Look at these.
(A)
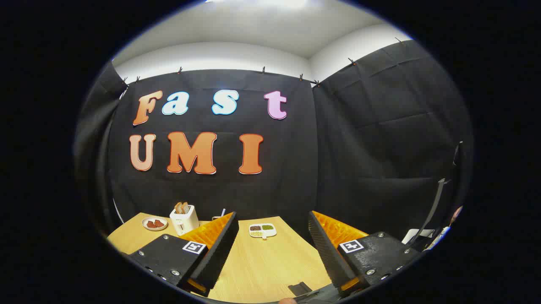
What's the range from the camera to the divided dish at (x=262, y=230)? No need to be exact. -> I'd say 0.65 metres.
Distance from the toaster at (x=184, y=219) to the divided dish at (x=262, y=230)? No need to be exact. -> My estimate is 0.41 metres.
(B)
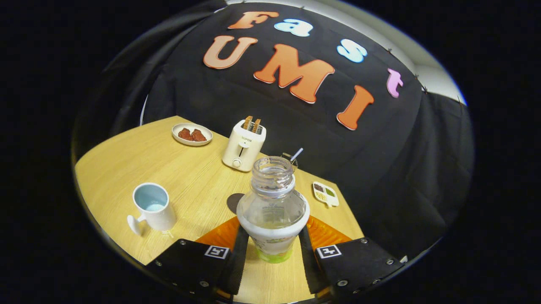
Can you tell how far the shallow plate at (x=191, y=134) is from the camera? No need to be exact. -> I'd say 0.53 metres.
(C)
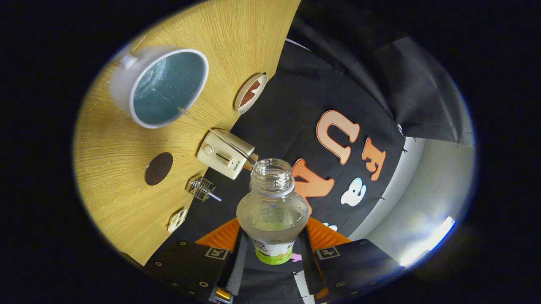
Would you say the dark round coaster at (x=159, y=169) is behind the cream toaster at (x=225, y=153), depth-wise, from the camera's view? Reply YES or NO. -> NO
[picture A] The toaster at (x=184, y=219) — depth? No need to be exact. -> Estimated at 0.48 metres.
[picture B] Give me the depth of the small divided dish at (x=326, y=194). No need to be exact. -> About 0.58 metres.
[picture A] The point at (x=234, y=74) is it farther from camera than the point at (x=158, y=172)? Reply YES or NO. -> YES
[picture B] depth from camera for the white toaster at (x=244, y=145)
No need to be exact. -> The camera is 0.42 metres from the white toaster at (x=244, y=145).
